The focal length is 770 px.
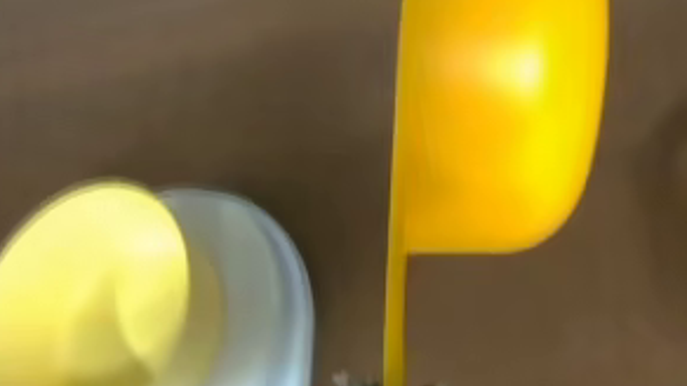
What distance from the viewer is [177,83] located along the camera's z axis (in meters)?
0.510

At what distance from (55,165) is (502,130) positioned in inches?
18.71

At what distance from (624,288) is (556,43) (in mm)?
269

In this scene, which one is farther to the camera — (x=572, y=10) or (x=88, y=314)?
(x=88, y=314)

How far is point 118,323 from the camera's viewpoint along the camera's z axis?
39.5cm

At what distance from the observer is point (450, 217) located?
10.6 cm

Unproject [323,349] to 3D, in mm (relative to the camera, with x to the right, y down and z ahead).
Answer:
(-9, 77, 389)

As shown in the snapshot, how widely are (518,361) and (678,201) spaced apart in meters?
0.105

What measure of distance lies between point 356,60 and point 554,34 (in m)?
0.365

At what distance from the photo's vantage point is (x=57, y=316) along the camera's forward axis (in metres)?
0.401

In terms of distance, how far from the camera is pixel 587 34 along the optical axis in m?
0.100

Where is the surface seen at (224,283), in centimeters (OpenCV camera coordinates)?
(-5.6, 4.3, 37.7)

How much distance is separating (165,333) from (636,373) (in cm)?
21.8

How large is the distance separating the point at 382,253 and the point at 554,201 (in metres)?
0.294

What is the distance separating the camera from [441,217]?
0.106 m

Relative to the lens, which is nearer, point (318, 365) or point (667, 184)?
point (667, 184)

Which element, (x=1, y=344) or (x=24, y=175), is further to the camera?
(x=24, y=175)

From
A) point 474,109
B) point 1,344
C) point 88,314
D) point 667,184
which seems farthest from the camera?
point 88,314

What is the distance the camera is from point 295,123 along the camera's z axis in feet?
1.492

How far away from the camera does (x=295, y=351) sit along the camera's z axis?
370 mm

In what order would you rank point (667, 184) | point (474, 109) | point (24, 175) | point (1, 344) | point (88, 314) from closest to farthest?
point (474, 109) < point (667, 184) < point (1, 344) < point (88, 314) < point (24, 175)

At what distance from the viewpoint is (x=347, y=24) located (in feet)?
1.546

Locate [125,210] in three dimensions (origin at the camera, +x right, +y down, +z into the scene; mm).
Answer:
(-103, 8, 376)
